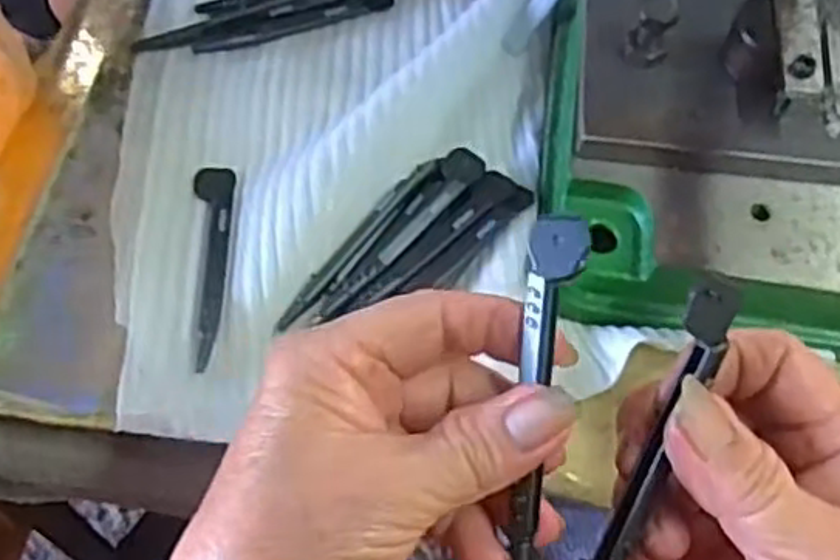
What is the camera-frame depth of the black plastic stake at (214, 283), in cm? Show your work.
Edge pixels: (207, 167), (206, 369)
True size across the line of sight ≈ 8.1 cm
Size in pixels = √((207 − 206)² + (369 − 167)²) = 202 px
Focal length ≈ 960 px
Depth = focal length × true size ÷ size in pixels = 960 × 8.1 ÷ 202 = 38.5 cm
